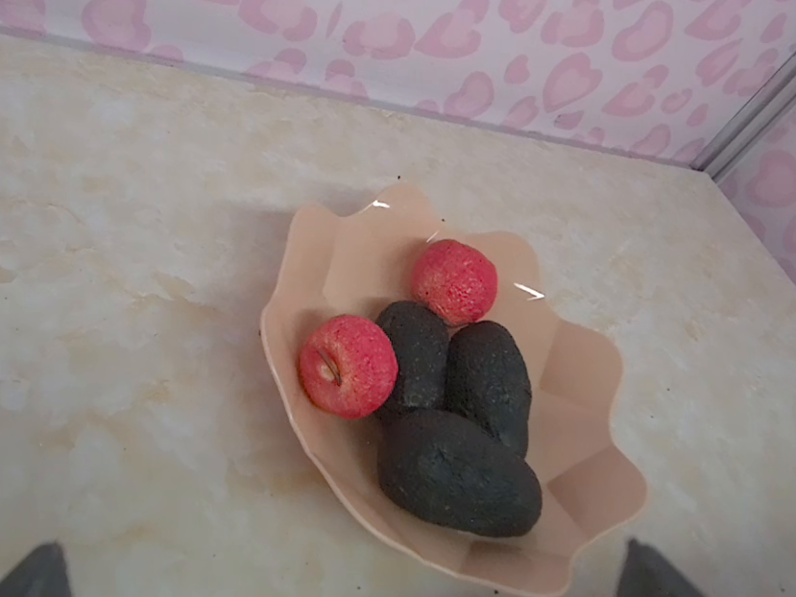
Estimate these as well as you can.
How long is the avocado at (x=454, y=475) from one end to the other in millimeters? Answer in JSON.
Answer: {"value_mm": 89}
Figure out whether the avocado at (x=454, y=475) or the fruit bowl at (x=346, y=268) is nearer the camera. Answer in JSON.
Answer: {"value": "avocado"}
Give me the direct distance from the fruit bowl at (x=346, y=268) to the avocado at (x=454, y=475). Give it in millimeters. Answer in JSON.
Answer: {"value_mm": 150}
